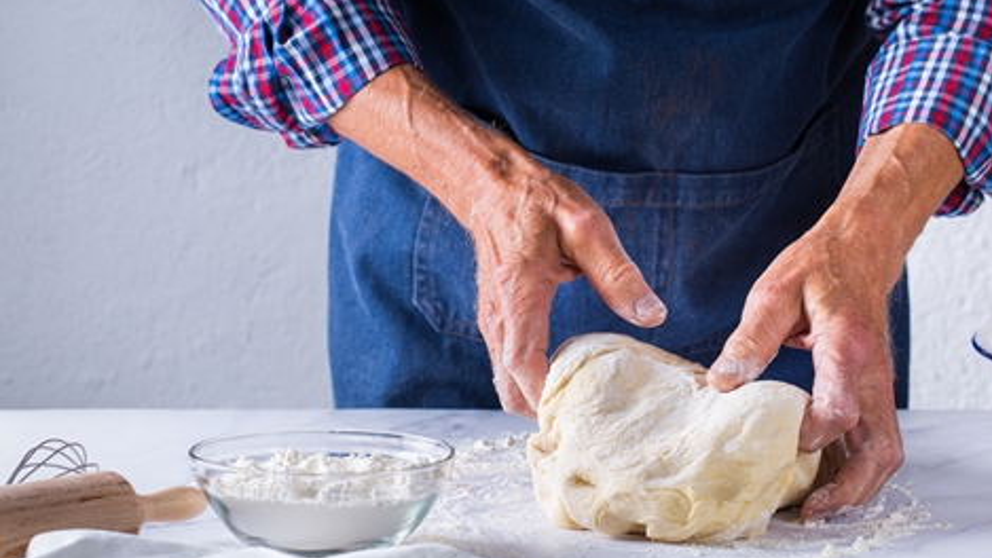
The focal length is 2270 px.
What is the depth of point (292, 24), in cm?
163.2
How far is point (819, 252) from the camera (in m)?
1.51
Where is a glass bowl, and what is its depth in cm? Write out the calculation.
Position in the image: (322, 487)
Opposite edges: (201, 487), (443, 487)
Size in pixels = 443 - 201 = 242 px
Actual size ≈ 13.8 cm
Depth = focal length × actual size / size in pixels = 2270 × 13.8 / 242 = 129.4 cm
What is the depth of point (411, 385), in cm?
181.2
